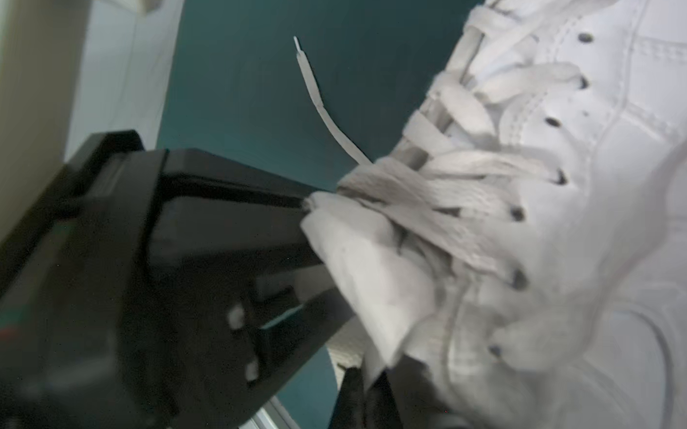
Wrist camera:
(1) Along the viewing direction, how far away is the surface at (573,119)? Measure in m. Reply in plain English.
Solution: The surface at (573,119) sits 0.079 metres from the camera.
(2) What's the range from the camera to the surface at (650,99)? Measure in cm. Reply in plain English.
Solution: Relative to the camera, the surface at (650,99) sits at a depth of 7.5 centimetres.
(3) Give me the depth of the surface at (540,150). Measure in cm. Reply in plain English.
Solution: In this image, the depth of the surface at (540,150) is roughly 8.0 centimetres.
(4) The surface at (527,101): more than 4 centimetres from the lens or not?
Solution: Yes
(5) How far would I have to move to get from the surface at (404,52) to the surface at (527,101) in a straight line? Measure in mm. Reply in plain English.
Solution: The distance from the surface at (404,52) to the surface at (527,101) is 154 millimetres.
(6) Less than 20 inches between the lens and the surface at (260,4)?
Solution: Yes
